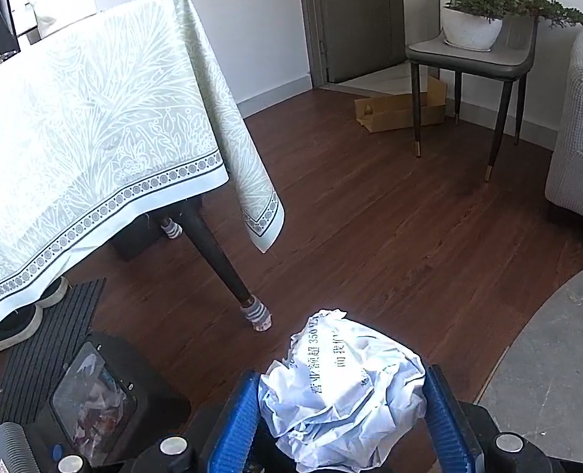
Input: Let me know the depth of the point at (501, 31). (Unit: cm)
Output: 106.3
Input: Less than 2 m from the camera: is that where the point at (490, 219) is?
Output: Yes.
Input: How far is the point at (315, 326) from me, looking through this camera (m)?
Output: 0.118
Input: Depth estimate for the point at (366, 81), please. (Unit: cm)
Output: 219.8
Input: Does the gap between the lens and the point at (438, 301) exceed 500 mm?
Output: Yes.
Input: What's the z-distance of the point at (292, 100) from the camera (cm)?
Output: 211.3
